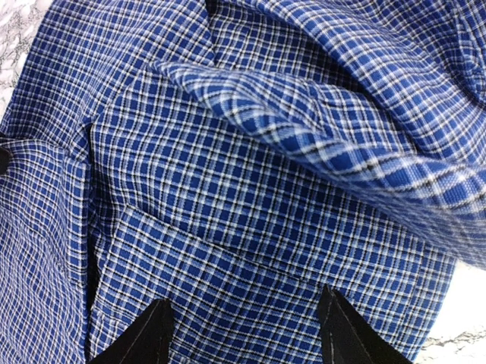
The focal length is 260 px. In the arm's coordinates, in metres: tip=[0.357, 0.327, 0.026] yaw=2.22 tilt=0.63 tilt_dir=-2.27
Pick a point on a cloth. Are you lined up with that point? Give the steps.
Cloth: pixel (225, 158)
Going straight down, the gripper lands at: (239, 312)
Gap right in the picture ~ -0.004 m
Gap up in the picture ~ 0.061 m
Picture right, in the arm's axes = (cos(yaw), sin(yaw)) = (cos(2.22), sin(2.22)) = (-0.605, 0.797)
Picture up, in the arm's axes = (-sin(yaw), cos(yaw)) = (-0.797, -0.605)
Move = gap right * picture right + gap up * picture up = -0.004 * (-0.605, 0.797) + 0.061 * (-0.797, -0.605) = (-0.046, -0.040) m
Target = tip + move = (0.357, 0.327) + (-0.046, -0.040) = (0.311, 0.287) m
Distance to move = sqrt((-0.046)**2 + (-0.040)**2) = 0.061 m
Lined up (within 0.02 m)? 0.061 >= 0.02, so no
